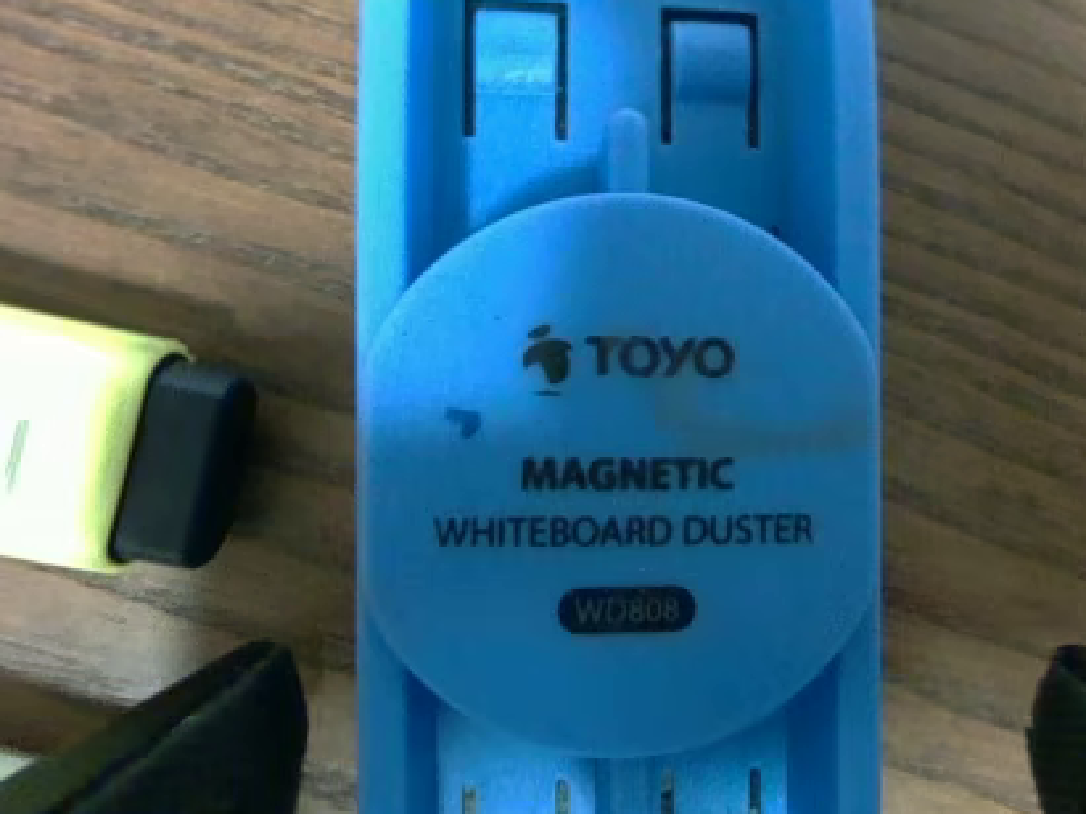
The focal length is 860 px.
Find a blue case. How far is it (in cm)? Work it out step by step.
Pixel: (616, 138)
Edge pixels: (360, 388), (875, 388)
Size in pixels = 875 - 360 = 515 px
Actual size ~ 4.7 cm
Depth = focal length * actual size / size in pixels = 860 * 4.7 / 515 = 7.8 cm
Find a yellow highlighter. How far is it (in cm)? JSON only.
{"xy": [30, 437], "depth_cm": 8.6}
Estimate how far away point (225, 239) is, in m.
0.103
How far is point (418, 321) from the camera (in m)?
0.077
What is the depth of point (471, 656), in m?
0.077
